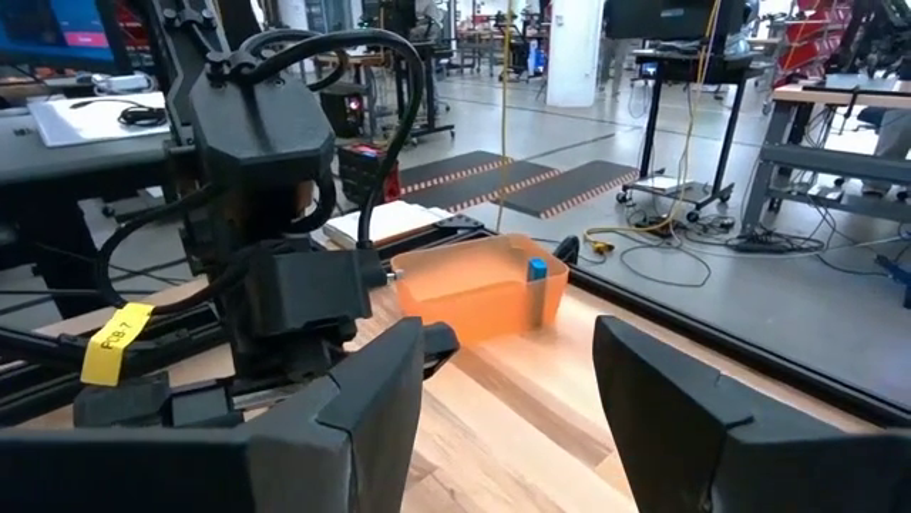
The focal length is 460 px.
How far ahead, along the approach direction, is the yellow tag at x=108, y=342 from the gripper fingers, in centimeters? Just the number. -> 6.4
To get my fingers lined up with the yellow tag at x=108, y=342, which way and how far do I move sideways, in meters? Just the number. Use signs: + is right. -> -0.153
